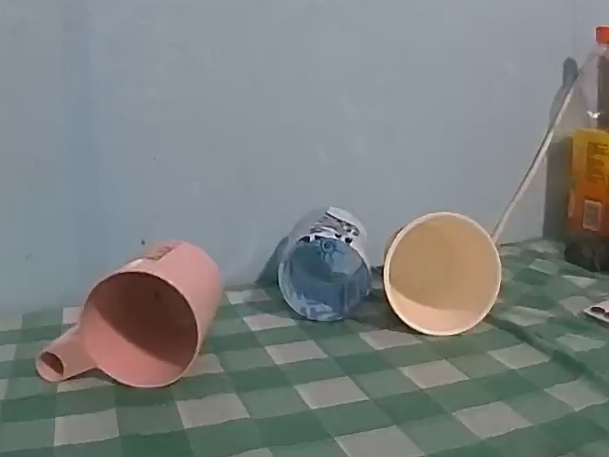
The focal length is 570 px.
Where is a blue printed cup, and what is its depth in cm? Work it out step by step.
Location: (324, 265)
Edges: (276, 274), (366, 258)
Size in pixels = √((366 - 276)² + (274 - 258)²) = 91 px
True size ≈ 6.8 cm
Depth = focal length × true size / size in pixels = 570 × 6.8 / 91 = 42.6 cm
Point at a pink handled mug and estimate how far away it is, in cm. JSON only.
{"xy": [145, 316], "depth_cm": 38.5}
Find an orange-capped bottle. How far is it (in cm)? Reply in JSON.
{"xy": [606, 161], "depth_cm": 54.9}
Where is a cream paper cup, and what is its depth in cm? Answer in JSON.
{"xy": [443, 275], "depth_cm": 42.9}
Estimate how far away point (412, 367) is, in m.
0.360
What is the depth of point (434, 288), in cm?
44.0
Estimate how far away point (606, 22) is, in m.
0.593
